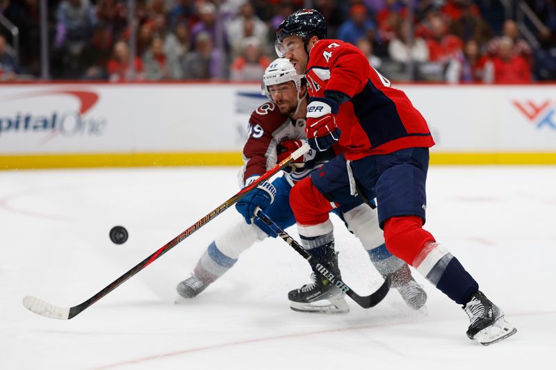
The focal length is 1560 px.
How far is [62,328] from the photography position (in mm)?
5184

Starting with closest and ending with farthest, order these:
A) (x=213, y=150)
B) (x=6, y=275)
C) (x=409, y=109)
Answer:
(x=409, y=109) < (x=6, y=275) < (x=213, y=150)

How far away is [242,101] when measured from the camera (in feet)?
50.3

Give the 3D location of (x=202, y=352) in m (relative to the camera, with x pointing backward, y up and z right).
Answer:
(-4.65, -0.50, -0.23)

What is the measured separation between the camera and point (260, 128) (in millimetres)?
5898

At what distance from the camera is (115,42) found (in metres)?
15.3

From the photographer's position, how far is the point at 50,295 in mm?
6133

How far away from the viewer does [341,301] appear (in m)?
5.77

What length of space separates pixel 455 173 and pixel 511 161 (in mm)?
1535

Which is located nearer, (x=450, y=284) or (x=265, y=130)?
(x=450, y=284)

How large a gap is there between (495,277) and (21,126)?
8.73 m

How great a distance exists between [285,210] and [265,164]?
262 mm

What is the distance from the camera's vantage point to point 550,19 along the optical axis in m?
17.3

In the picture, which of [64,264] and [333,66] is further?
[64,264]

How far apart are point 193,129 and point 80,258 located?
309 inches

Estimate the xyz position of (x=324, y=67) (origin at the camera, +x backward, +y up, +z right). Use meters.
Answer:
(-5.12, 0.39, 0.15)

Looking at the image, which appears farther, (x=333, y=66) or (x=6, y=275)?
(x=6, y=275)

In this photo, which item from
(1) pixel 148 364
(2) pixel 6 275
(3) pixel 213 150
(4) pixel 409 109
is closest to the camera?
(1) pixel 148 364

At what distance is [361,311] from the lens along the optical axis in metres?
5.71

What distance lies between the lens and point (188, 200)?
11328 mm

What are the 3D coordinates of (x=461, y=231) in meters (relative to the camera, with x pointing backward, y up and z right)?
(-8.96, -0.27, 1.05)

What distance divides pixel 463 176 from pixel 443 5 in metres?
3.29

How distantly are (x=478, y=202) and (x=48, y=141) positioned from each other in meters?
5.21
